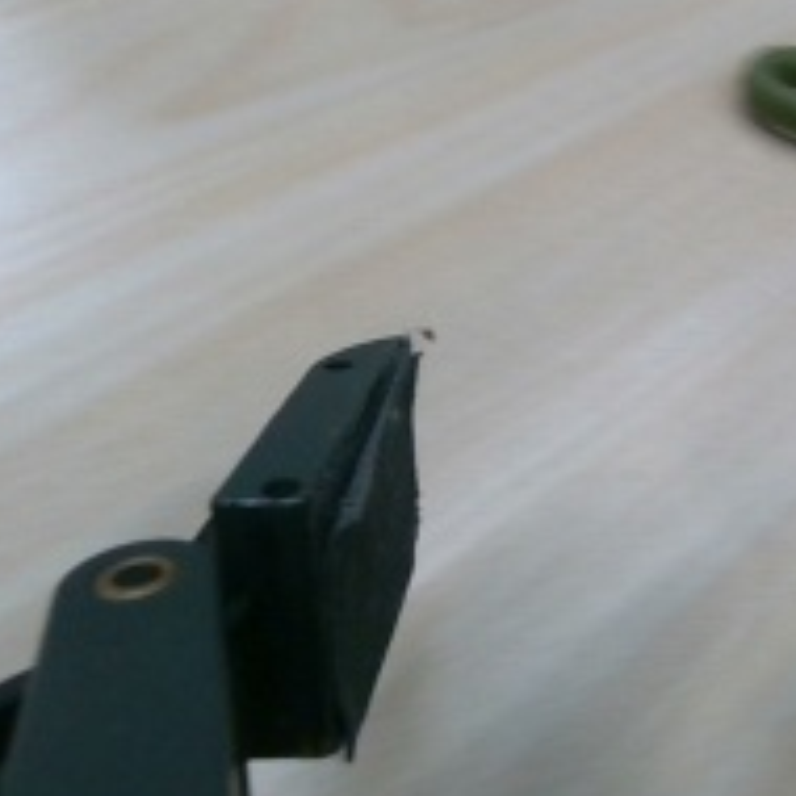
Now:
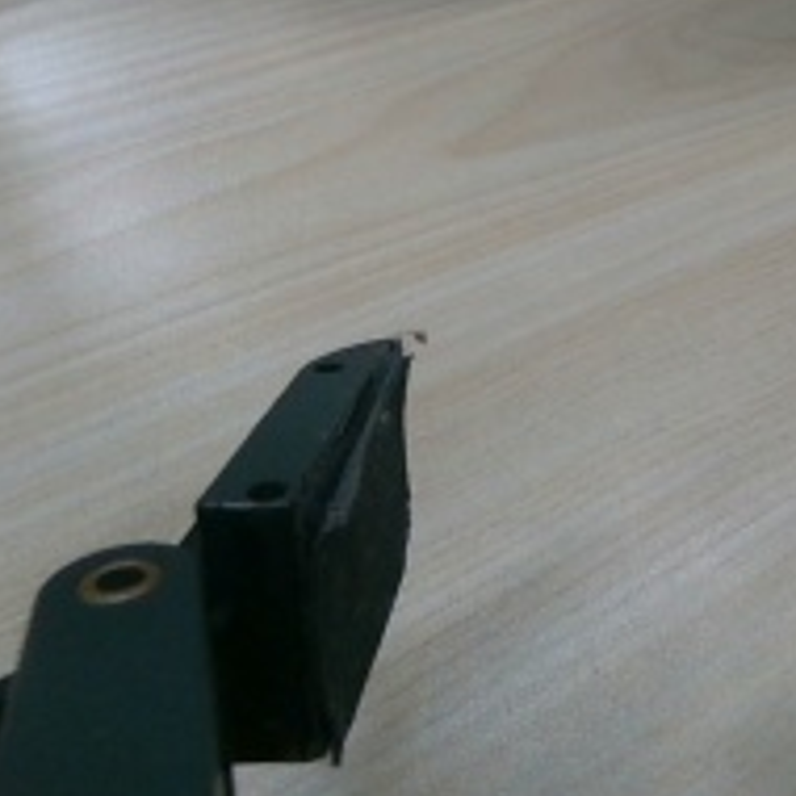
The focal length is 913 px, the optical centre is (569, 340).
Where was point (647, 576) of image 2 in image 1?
hidden
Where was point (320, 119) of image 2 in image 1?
[15, 89]
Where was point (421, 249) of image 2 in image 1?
[120, 229]
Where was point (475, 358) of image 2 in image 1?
[172, 346]
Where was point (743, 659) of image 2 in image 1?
[439, 644]
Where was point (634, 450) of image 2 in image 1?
hidden
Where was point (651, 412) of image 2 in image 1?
hidden
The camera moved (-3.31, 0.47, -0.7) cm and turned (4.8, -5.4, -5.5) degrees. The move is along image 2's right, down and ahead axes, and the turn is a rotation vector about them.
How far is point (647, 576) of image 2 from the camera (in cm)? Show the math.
Match in image 1: hidden, so can't triangulate
Estimated depth ~ 12.8 cm
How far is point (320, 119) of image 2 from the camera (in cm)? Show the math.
Match in image 1: (15, 89)
Lens distortion: small
Without the rotation = (15, 89) rotated by (-4.8, 5.4, 5.5) degrees = (157, 136)
Disparity in x = 157 - 320 = -163 px
Pixels from centre = 157 - 569 = -412 px
Depth = (focal length * move right - pixels from centre * move ahead) / disparity = (913 * (-3.31) - (-412) * (-0.7)) / (-163) = (-3022.03 - 288.4) / (-163) = -3310.43 / (-163) = 20.3 cm
